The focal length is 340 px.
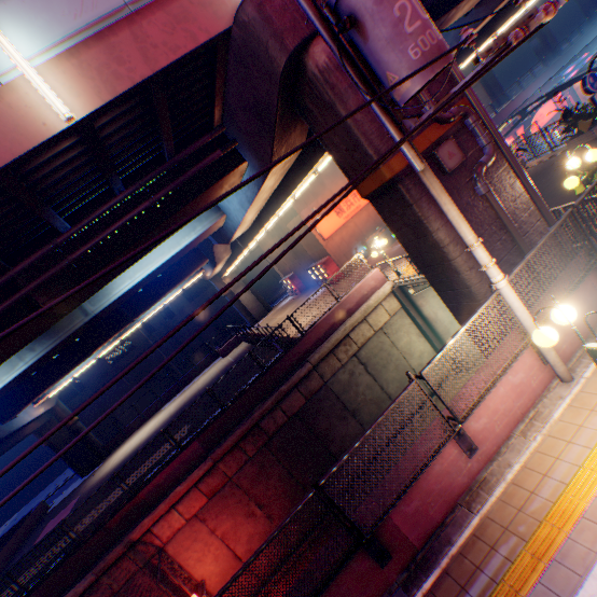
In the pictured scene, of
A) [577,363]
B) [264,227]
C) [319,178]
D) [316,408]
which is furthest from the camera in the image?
[319,178]

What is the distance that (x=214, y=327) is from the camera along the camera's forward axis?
50.1m

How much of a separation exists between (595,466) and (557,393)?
1.57m

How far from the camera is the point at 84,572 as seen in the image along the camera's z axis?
1277 centimetres

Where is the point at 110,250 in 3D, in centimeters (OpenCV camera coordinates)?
(-528, -132, 945)

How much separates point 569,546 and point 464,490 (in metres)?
1.60

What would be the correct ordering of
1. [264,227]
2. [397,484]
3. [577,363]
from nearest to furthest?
[397,484], [577,363], [264,227]

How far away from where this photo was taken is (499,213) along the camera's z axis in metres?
8.17

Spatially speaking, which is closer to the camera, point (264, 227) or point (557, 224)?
point (557, 224)

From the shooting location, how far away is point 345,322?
1710cm

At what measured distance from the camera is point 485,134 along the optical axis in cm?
814

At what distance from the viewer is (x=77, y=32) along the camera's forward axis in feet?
21.2

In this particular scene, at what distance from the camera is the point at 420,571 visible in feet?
17.1

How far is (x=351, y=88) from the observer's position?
24.4ft

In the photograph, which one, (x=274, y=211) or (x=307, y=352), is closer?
(x=274, y=211)

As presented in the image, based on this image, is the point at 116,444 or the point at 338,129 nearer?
the point at 338,129

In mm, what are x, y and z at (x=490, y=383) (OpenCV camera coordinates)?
(3264, 1461, 6003)

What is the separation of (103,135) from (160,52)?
213 cm

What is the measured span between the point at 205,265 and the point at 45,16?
23730mm

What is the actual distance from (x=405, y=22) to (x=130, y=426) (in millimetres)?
37528

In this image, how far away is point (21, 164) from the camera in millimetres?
6157

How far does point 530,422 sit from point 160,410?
112ft

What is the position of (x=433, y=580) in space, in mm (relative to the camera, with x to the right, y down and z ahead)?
(1997, 4195, 5033)
